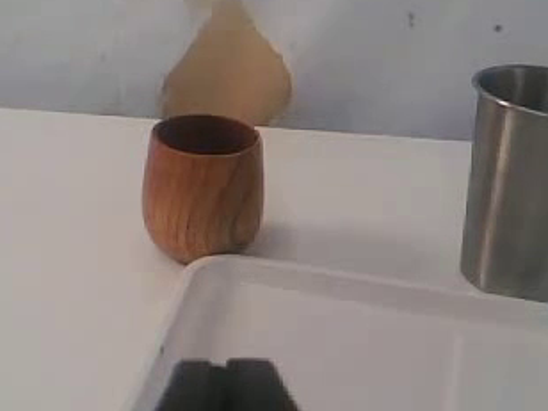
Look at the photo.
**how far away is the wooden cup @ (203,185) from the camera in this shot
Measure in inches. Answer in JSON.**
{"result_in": 19.2}

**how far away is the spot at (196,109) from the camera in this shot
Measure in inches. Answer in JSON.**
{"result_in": 30.8}

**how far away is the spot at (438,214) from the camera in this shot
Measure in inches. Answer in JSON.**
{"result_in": 24.6}

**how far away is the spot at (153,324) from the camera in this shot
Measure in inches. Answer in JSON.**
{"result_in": 18.6}

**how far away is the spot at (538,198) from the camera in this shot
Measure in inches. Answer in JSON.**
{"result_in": 18.5}

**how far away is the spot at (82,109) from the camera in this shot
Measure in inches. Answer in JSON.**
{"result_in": 31.0}

